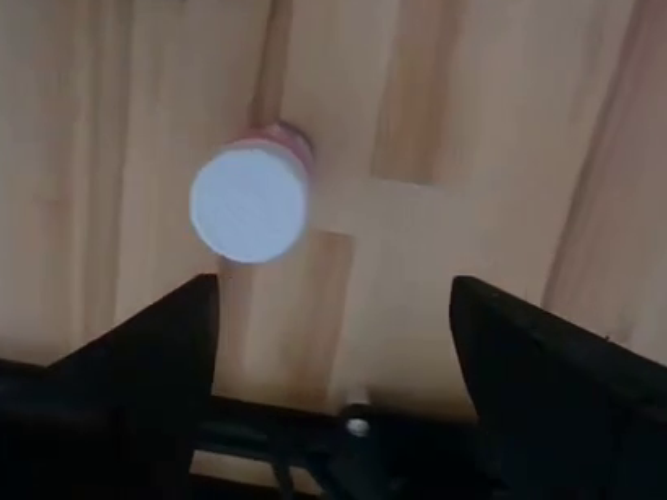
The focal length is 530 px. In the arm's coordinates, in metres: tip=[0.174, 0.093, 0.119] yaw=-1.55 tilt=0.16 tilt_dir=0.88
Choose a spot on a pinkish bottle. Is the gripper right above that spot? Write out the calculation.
Pinkish bottle: pixel (254, 201)
Where the gripper would land: (355, 180)
Gap right in the picture ≈ -0.030 m
Gap up in the picture ≈ 0.009 m, after correcting for the viewing angle (in raw pixels, the point is below the landing spot)
Picture right, in the arm's axes = (cos(yaw), sin(yaw)) = (cos(-1.55), sin(-1.55)) = (0.021, -1.000)
Picture up, in the arm's axes = (-sin(yaw), cos(yaw)) = (1.000, 0.021)
Move = gap right × picture right + gap up × picture up = -0.030 × (0.021, -1.000) + 0.009 × (1.000, 0.021) = (0.008, 0.030) m
Goal = tip + move = (0.174, 0.093) + (0.008, 0.030) = (0.182, 0.123) m
Distance to move = √(0.008² + 0.030²) = 0.031 m
Lined up (within 0.02 m)? 0.031 ≥ 0.02, so no
